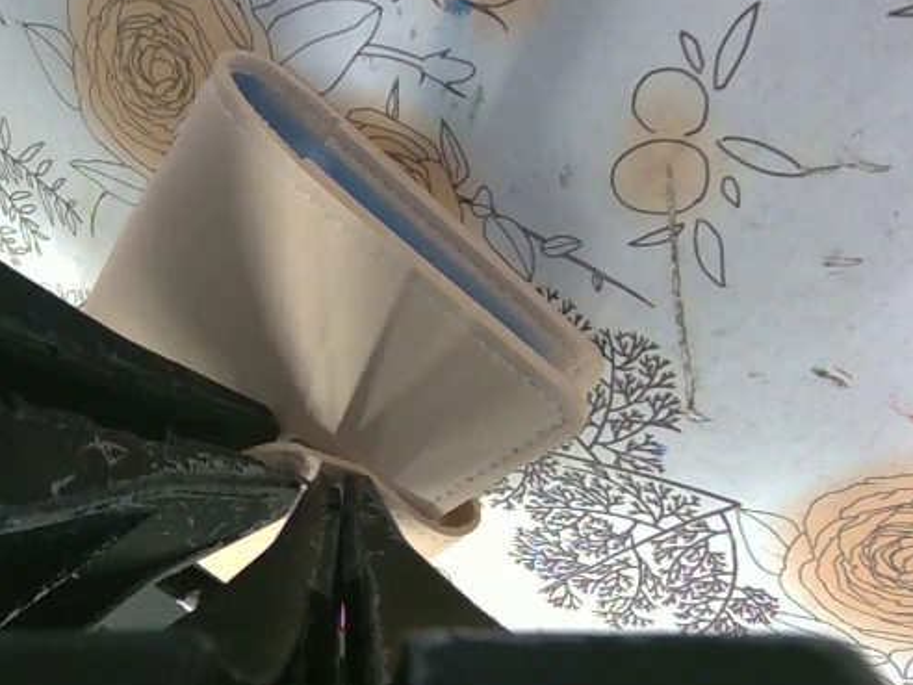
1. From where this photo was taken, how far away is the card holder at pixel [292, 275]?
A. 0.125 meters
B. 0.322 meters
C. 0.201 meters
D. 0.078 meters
A.
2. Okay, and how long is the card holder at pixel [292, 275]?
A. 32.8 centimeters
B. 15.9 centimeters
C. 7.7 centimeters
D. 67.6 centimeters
C.
